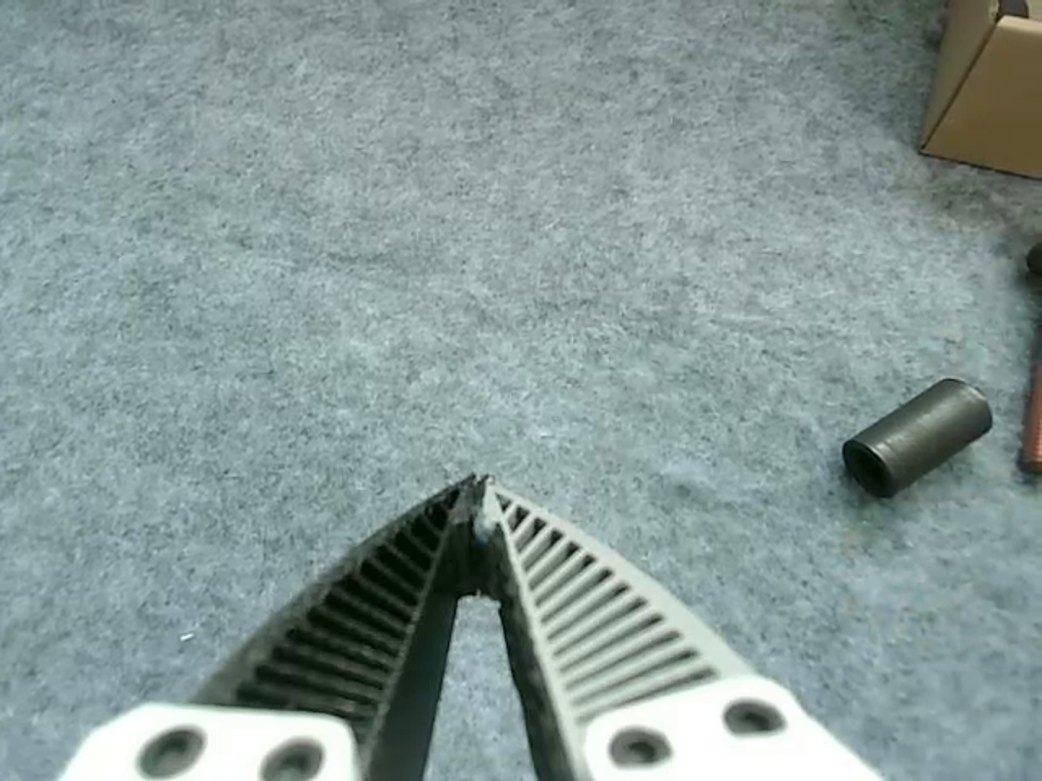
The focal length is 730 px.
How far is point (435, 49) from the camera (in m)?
0.280
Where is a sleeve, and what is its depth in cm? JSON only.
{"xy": [915, 433], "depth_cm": 18.9}
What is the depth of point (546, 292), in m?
0.232
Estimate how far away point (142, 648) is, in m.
0.195
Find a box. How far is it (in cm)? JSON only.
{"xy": [985, 83], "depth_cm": 21.4}
